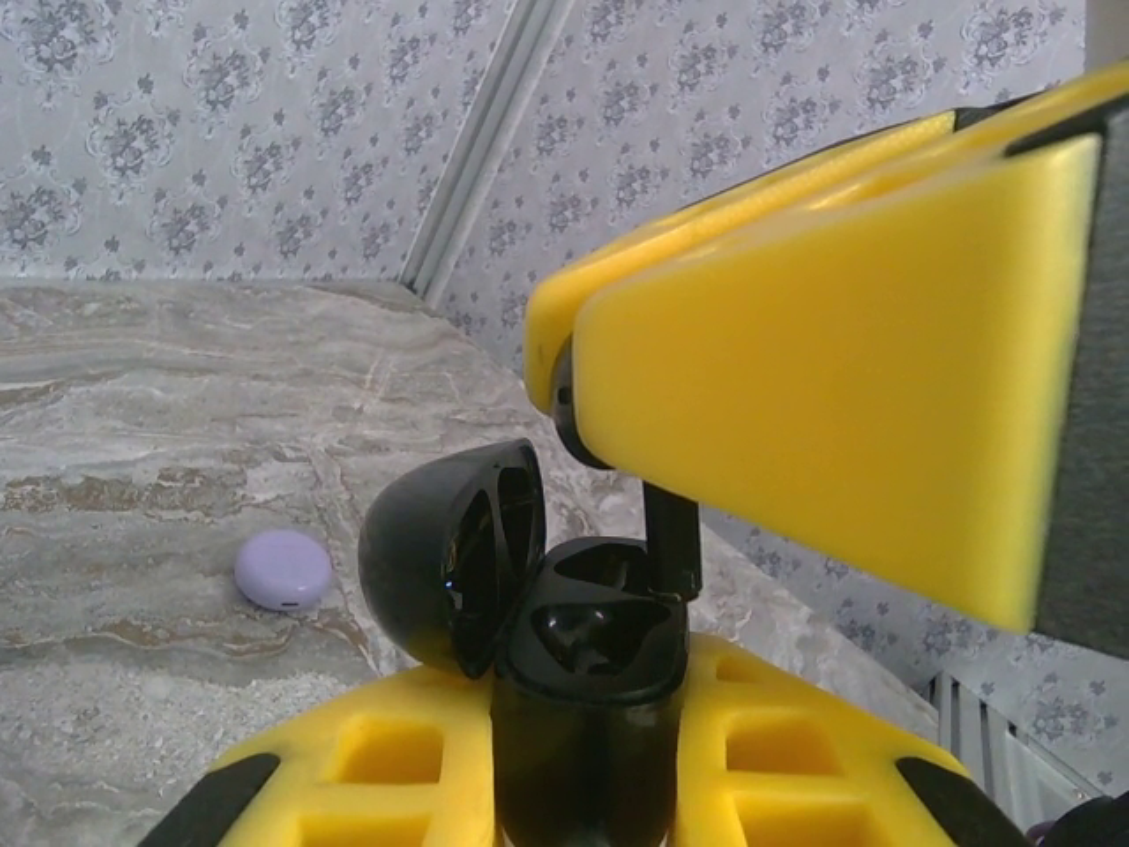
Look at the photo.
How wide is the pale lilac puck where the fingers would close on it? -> approximately 4.8 centimeters
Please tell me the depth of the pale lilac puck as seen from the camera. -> approximately 36.5 centimeters
